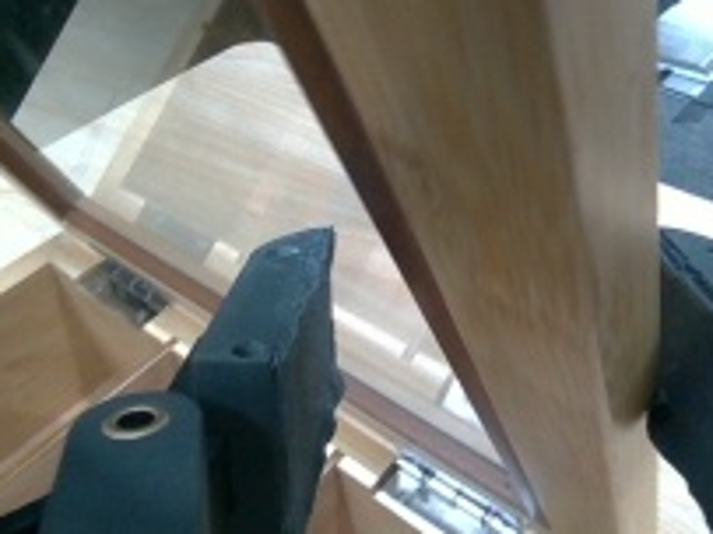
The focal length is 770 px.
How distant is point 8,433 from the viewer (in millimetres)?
299

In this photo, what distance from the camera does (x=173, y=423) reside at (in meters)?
0.069

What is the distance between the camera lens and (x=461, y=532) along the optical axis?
0.607ft

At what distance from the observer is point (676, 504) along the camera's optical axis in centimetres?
25.7

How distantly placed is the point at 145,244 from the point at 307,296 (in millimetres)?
188

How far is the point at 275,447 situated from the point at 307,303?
0.017 m

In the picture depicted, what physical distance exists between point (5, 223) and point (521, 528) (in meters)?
0.347

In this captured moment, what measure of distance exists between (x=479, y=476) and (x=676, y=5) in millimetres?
2000

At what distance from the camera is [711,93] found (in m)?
1.592

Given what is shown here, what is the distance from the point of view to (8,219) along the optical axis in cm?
43.2

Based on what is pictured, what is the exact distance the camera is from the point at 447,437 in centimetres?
19.0

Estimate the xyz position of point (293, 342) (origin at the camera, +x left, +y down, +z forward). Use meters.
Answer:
(0.006, 0.008, 0.079)

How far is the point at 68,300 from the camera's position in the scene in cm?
29.2

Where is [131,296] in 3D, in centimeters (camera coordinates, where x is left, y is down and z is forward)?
(7.4, 1.0, 26.2)

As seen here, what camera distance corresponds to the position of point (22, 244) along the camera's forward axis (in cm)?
41.4

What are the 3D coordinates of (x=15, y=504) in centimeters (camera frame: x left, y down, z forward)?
(12.4, 8.6, 29.4)
